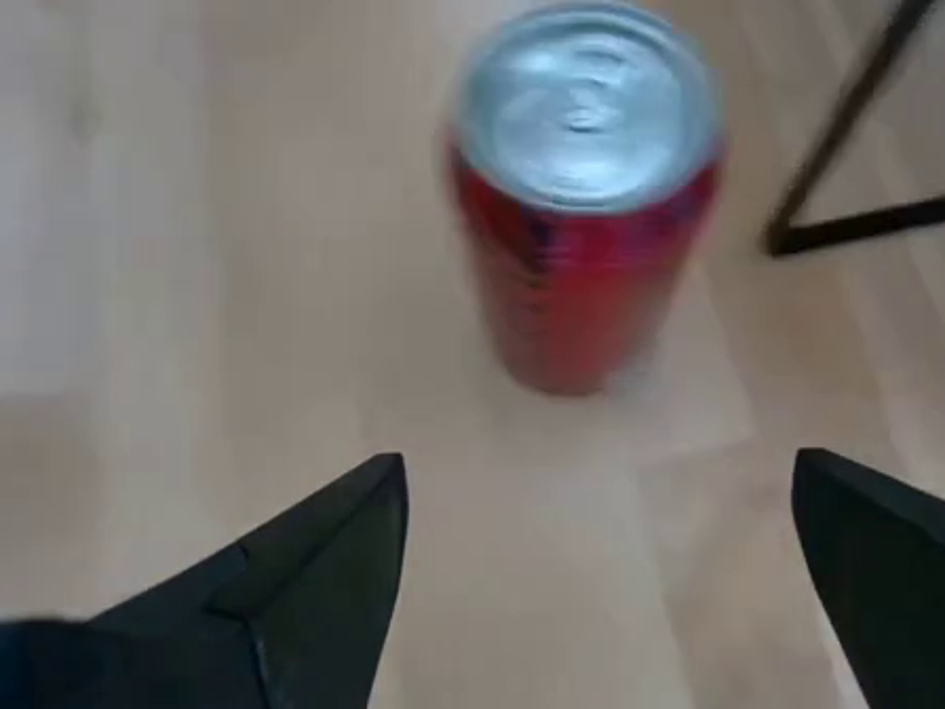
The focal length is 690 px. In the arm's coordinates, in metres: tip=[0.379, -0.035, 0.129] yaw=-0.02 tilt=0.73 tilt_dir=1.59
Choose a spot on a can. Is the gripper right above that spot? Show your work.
Can: pixel (585, 190)
Spot straight below the gripper: (575, 575)
Gap right in the picture ~ 0.000 m
Gap up in the picture ~ 0.063 m
Picture right, in the arm's axes = (cos(yaw), sin(yaw)) = (cos(-0.02), sin(-0.02)) = (1.000, -0.020)
Picture up, in the arm's axes = (-sin(yaw), cos(yaw)) = (0.020, 1.000)
Move = gap right * picture right + gap up * picture up = 0.000 * (1.000, -0.020) + 0.063 * (0.020, 1.000) = (0.001, 0.063) m
New position = tip + move = (0.379, -0.035) + (0.001, 0.063) = (0.380, 0.028) m
Length of the move = sqrt(0.001**2 + 0.063**2) = 0.063 m
Lined up (within 0.02 m)? 0.063 >= 0.02, so no
